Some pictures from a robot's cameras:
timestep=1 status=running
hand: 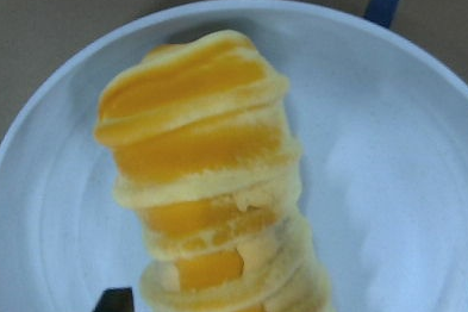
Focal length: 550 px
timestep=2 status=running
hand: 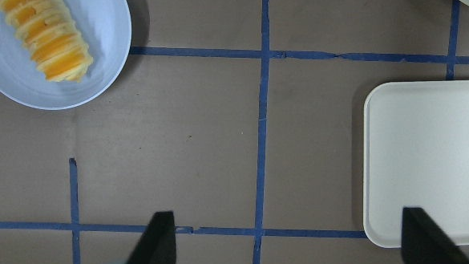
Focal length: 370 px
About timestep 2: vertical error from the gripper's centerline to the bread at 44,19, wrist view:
up: 10.0 centimeters
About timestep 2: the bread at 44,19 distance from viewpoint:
42.4 centimeters
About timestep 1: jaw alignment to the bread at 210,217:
left: 2.6 centimeters / up: 2.0 centimeters
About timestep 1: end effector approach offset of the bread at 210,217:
1.0 centimeters
